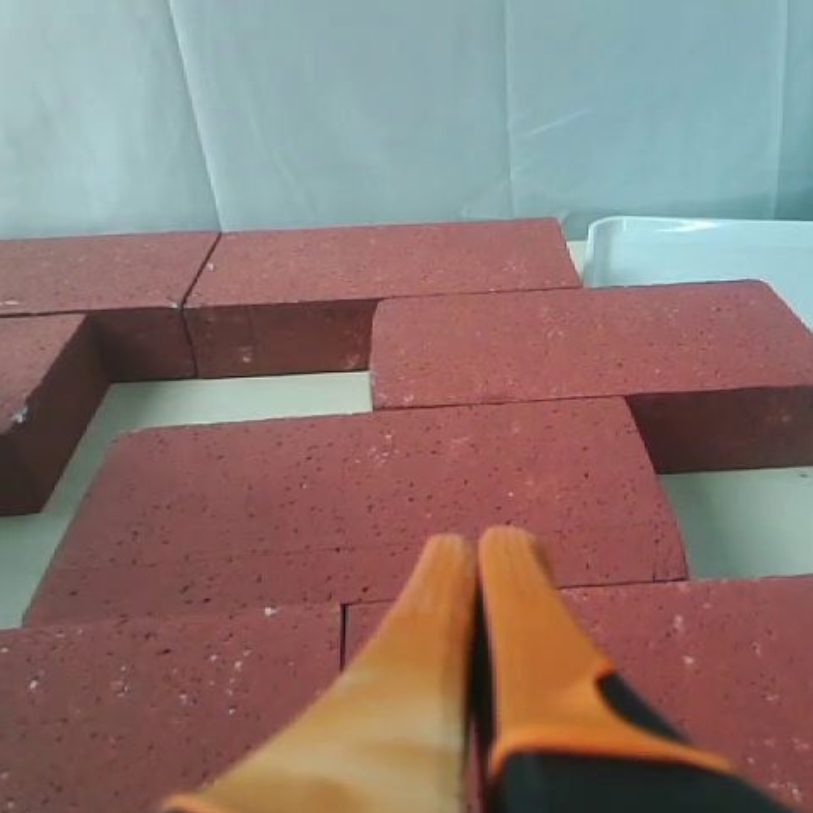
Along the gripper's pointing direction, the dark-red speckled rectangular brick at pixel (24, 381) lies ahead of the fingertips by 301 millimetres.
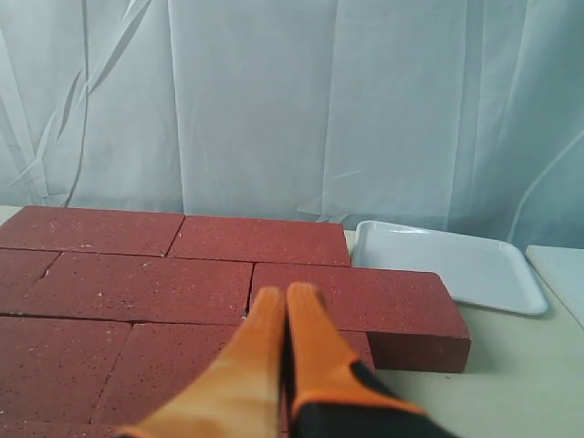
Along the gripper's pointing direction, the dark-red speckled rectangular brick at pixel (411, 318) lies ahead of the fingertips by 312 millimetres.
